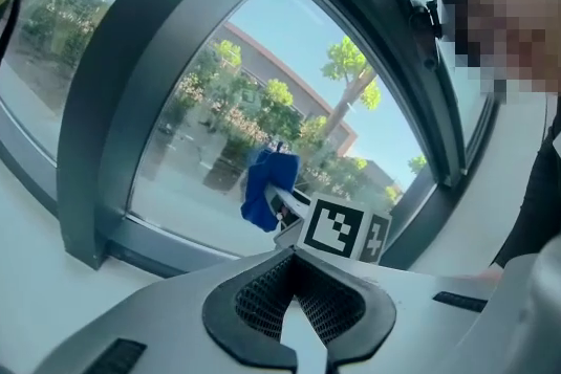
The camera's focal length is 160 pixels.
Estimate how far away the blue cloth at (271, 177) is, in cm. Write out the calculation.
True size ≈ 13.8 cm
Edge pixels: (258, 226), (279, 149)
Size in the image = √((279 − 258)² + (226 − 149)²) = 80 px
Distance from the camera = focal length × true size / size in the image = 160 × 13.8 / 80 = 27.6 cm
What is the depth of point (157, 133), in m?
0.236
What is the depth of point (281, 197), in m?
0.219
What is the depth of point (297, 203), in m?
0.216
